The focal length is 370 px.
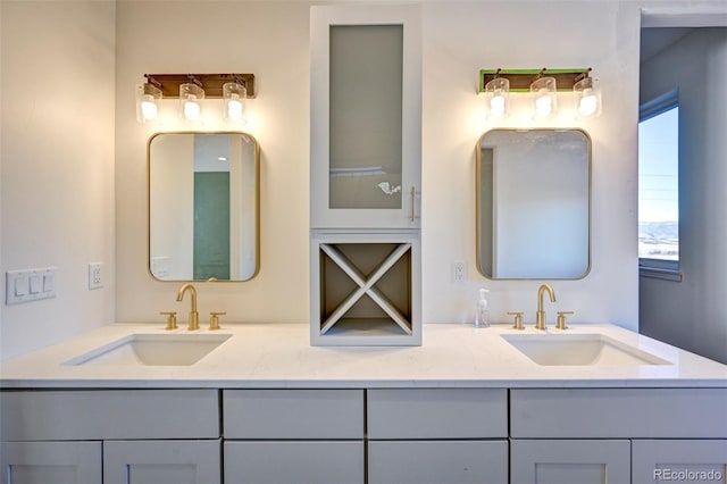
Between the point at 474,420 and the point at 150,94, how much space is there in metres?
1.88

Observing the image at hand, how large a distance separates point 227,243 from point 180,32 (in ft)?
3.42

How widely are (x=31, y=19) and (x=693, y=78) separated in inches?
124

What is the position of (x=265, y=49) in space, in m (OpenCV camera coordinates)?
(-0.47, -0.93, 1.76)

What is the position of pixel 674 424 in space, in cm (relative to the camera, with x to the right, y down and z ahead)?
(94, 55, 111)

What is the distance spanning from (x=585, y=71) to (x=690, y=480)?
1.64 m

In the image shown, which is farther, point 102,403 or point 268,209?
point 268,209

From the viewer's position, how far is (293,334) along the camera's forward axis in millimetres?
1593

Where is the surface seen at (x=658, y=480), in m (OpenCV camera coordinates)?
(0.90, 0.72, 1.12)

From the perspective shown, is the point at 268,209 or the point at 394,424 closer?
the point at 394,424

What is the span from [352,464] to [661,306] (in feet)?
7.79

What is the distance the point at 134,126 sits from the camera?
5.80 feet

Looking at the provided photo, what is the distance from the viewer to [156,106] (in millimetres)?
1710

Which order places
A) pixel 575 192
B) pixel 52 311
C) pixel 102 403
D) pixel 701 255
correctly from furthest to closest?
pixel 701 255 → pixel 575 192 → pixel 52 311 → pixel 102 403

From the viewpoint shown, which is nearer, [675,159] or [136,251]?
[136,251]

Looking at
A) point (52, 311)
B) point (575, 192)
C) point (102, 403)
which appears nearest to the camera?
point (102, 403)

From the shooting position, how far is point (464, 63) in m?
1.76

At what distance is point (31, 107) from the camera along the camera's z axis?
4.33ft

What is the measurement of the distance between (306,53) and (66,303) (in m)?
1.51

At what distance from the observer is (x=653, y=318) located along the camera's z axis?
97.3 inches

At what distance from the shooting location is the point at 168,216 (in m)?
1.77

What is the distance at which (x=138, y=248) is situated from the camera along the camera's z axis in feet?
5.87

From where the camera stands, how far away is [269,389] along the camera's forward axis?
112 cm
